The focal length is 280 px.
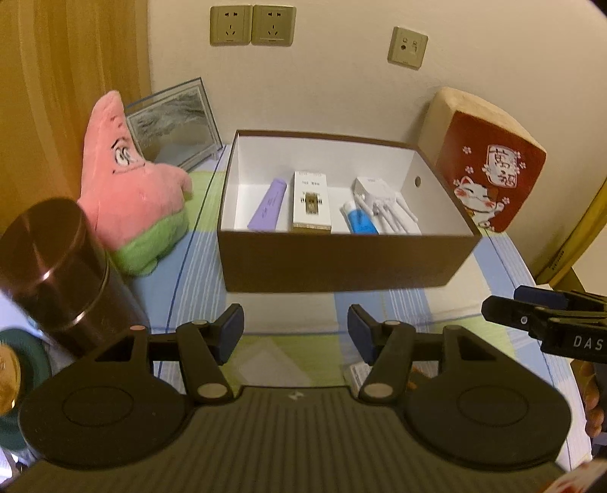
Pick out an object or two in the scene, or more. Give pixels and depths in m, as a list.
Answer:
- purple tube (268, 207): 0.463 m
- pink star plush (133, 190): 0.292 m
- brown cardboard box (342, 262): 0.328 m
- dark metal canister (53, 266): 0.145 m
- red lucky-cat cushion (489, 167): 0.429 m

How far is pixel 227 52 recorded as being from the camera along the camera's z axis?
1.554 ft

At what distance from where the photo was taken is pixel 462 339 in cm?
7.9

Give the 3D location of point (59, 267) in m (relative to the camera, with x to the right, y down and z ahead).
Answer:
(-0.169, 0.019, 0.148)

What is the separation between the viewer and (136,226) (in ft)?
0.97

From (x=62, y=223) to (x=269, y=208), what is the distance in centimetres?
32.9

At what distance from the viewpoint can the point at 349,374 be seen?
0.28m

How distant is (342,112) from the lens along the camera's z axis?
59.8cm

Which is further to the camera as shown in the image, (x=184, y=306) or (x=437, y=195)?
(x=437, y=195)

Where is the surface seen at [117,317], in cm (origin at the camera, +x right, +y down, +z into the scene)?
(-16.8, 7.2, 22.0)

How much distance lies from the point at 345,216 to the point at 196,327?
421 millimetres

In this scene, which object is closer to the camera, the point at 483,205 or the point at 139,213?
the point at 139,213

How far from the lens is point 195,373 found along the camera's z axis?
66 mm

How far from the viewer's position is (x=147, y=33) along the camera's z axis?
1.328 feet

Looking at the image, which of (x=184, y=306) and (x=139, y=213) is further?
(x=184, y=306)

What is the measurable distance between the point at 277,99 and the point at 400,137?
322 millimetres

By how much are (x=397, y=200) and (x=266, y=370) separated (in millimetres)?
411

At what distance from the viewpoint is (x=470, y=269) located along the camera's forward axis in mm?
438
